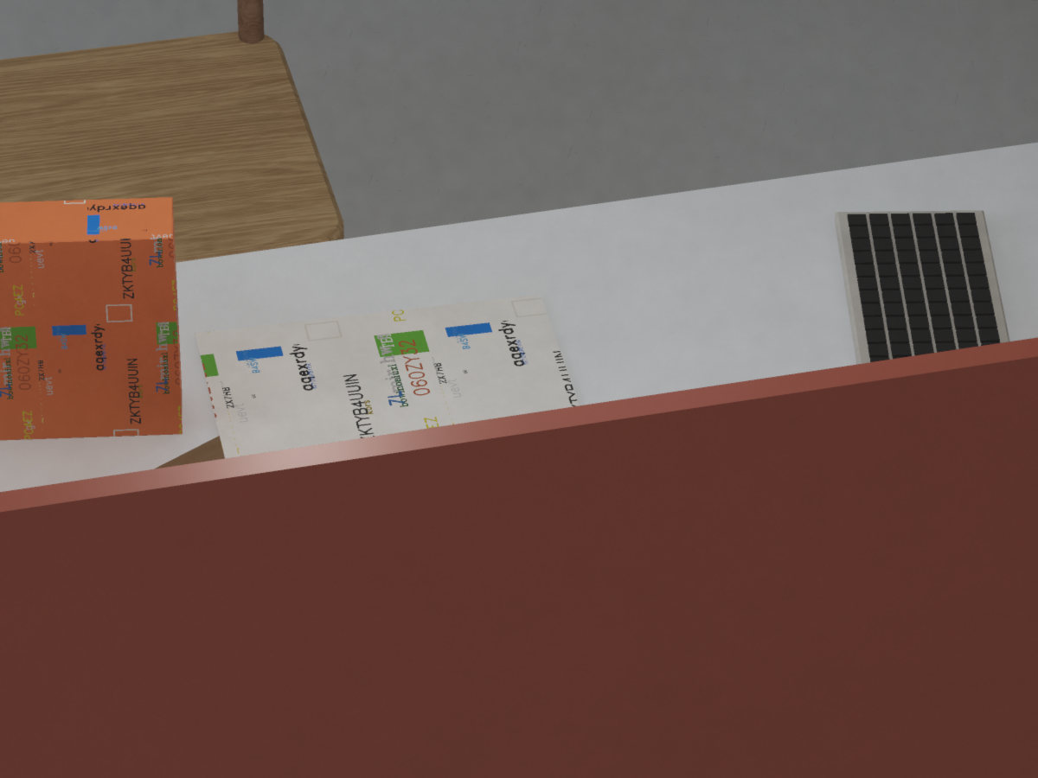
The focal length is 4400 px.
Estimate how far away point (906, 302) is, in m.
3.73
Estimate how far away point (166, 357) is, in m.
3.55
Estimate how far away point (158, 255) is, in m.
3.49
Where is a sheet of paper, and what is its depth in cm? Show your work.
Pixel: (381, 373)
Edges: (210, 395), (557, 344)
Size in pixels = sqrt((557 - 210)^2 + (395 - 344)^2) = 351 px
Actual size: about 29.7 cm
Depth = focal length * actual size / size in pixels = 4400 * 29.7 / 351 = 372.3 cm
